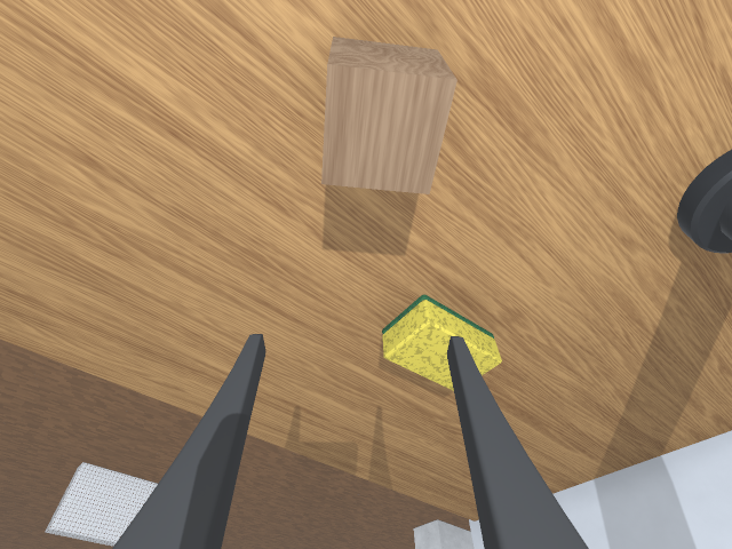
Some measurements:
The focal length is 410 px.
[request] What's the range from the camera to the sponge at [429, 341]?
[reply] 36.2 centimetres
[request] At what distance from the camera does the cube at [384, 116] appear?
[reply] 20.7 centimetres
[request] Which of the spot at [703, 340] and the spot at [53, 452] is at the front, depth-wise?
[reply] the spot at [703, 340]
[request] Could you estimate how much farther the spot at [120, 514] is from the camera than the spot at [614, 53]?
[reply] 196.8 centimetres
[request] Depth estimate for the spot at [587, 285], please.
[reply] 37.0 centimetres
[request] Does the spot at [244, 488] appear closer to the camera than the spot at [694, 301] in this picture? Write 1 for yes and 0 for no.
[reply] 0
